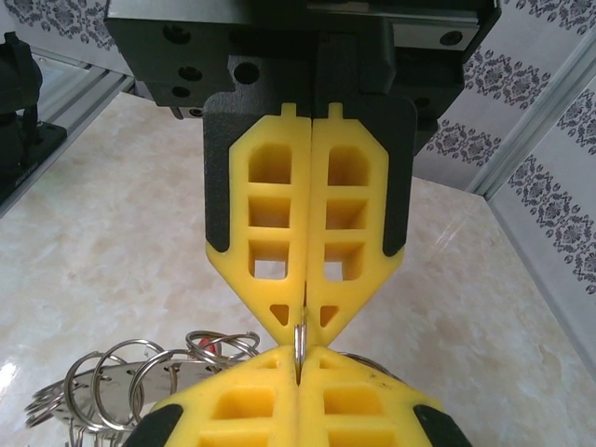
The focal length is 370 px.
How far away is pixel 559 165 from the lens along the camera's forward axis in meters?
0.636

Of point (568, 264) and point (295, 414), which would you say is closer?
point (295, 414)

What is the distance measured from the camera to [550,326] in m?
0.507

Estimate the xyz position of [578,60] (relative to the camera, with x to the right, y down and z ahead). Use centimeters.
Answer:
(47.5, -28.4, 61.5)

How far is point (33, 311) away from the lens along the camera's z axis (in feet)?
1.006

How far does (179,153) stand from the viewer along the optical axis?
1.745ft

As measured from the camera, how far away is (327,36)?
0.090 metres

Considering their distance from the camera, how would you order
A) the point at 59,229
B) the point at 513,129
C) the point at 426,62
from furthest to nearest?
the point at 513,129, the point at 59,229, the point at 426,62

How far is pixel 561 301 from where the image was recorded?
0.568 m

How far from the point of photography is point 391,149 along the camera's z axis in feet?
0.302

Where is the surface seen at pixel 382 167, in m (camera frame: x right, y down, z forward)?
(0.021, -0.015, 0.092)

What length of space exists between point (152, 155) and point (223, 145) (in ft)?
1.517

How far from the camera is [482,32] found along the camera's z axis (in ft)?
0.331

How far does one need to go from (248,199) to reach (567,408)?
498mm

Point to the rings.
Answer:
[122,373]

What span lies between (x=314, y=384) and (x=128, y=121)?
576 millimetres

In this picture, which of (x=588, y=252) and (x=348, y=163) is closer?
(x=348, y=163)

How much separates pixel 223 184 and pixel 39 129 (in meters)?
0.493
